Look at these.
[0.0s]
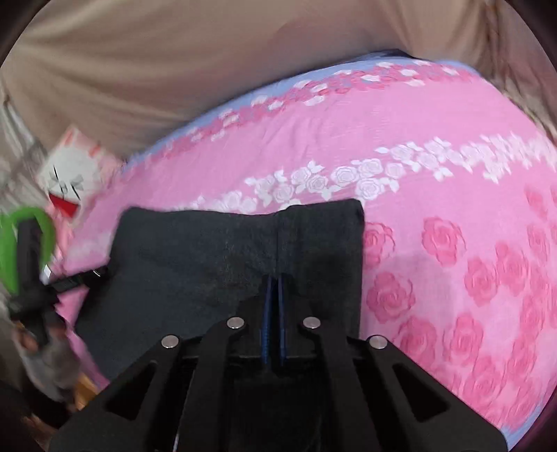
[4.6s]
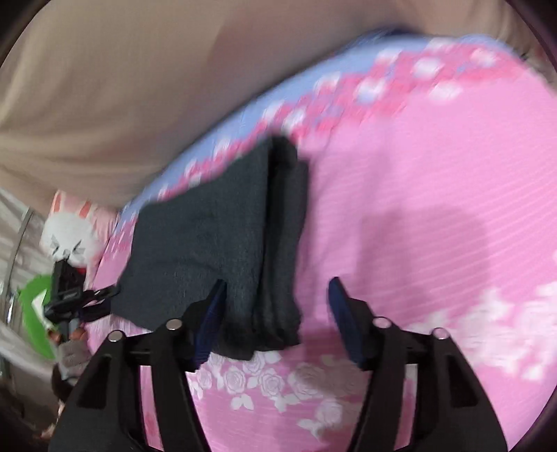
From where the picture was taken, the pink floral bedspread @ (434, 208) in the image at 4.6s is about 0.116 m away.
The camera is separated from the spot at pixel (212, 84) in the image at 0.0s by 0.441 m.
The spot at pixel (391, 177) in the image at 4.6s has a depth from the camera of 0.146 m.
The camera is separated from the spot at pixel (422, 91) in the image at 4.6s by 0.156 m.
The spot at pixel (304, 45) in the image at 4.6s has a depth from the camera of 0.235 m.
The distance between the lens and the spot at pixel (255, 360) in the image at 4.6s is 0.139 m.
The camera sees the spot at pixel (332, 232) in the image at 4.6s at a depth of 0.156 m.
